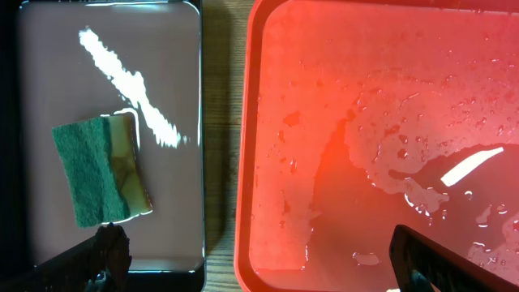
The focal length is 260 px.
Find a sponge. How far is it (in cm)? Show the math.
Position in the image: (94, 142)
Edge pixels: (91, 119), (112, 220)
Span in the image = √((112 - 91)² + (220 - 119)²) = 103 px
Real span ≈ 8.7 cm
Distance from the camera = focal length · real span / span in the image = 260 · 8.7 / 103 = 22.0 cm
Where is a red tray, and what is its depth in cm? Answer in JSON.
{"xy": [381, 96], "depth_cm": 24.1}
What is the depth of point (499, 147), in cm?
24.5
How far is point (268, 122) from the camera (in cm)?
24.2
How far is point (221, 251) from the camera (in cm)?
24.9
